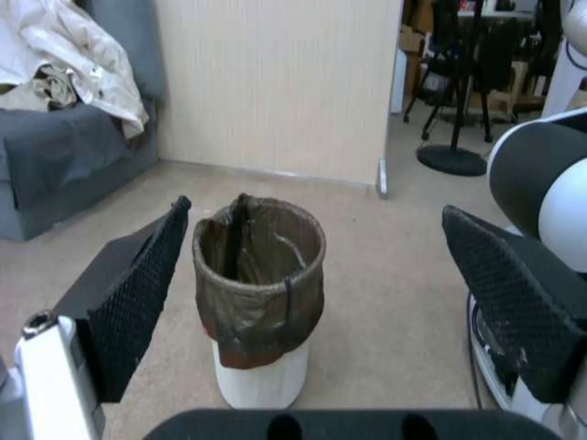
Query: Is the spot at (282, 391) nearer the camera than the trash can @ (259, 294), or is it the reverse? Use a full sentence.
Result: In the depth comparison of the spot at (282, 391) and the trash can @ (259, 294), the closer one is the trash can @ (259, 294).
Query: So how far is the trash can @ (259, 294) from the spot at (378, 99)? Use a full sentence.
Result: Measured in 3D, the distance from the trash can @ (259, 294) to the spot at (378, 99) is 44.0 inches.
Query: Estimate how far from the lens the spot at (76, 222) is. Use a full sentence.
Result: The spot at (76, 222) appears at a camera distance of 42.5 inches.
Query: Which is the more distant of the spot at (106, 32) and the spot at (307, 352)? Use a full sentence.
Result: When the spot at (106, 32) and the spot at (307, 352) are compared by camera distance, the farther is the spot at (106, 32).
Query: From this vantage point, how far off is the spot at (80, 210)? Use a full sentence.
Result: In this image, the depth of the spot at (80, 210) is roughly 45.1 inches.
